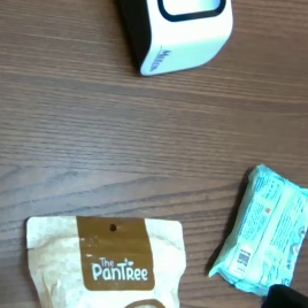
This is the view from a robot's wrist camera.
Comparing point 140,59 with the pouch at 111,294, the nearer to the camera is the pouch at 111,294.
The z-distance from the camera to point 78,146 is 35 centimetres.
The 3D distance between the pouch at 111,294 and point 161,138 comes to 17 centimetres.
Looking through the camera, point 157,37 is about 34 centimetres away.
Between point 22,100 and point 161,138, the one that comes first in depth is point 22,100.
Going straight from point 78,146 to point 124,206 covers 7 centimetres.
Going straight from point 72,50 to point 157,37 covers 9 centimetres.
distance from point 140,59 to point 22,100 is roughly 12 centimetres
